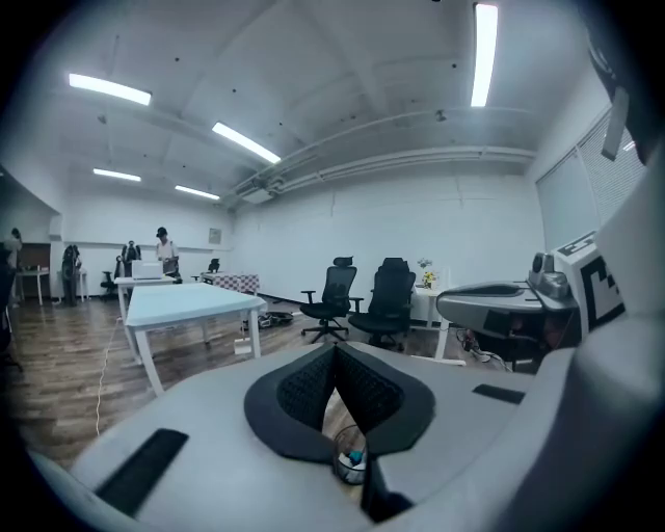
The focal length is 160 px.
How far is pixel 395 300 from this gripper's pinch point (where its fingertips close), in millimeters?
1791

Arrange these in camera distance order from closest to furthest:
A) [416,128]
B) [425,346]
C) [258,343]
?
[258,343], [425,346], [416,128]

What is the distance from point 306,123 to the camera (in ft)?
7.665

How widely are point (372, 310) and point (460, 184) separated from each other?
2.646 meters

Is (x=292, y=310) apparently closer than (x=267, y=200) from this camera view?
Yes

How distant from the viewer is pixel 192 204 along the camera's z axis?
379.6 cm

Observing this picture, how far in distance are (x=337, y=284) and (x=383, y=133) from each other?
289.2 cm

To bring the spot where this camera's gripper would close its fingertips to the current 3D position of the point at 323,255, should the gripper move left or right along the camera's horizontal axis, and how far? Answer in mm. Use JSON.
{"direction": "left", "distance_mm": 221}

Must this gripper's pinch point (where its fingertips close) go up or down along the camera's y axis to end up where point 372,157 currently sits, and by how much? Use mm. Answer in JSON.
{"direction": "up", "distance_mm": 1847}

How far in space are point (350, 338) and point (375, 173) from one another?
10.041 ft

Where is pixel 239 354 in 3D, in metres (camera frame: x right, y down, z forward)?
(-1.033, 0.982, 1.438)

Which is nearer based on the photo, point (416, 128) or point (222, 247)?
point (416, 128)

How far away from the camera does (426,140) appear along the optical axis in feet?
7.449

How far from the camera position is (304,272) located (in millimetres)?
3622

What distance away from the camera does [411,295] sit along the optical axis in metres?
2.446

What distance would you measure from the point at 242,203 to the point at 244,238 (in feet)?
4.340

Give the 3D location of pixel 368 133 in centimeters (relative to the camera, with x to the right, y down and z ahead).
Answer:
(64.8, -246.7, 237.4)

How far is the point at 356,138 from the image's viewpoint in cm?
247.7

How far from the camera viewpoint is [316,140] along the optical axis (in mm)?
2818

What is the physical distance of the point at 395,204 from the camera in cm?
267.2

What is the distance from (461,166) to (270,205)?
4.720 meters

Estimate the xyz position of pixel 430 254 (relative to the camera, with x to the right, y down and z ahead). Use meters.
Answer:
(1.627, -0.197, 2.381)

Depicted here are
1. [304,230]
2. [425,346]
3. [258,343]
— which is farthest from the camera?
[304,230]

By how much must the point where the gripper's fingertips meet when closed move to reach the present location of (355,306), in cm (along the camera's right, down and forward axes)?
(24.5, 40.4, 162.4)

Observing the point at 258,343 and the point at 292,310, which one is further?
the point at 292,310

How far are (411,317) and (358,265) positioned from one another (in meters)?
1.343

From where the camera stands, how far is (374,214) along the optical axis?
9.381 ft
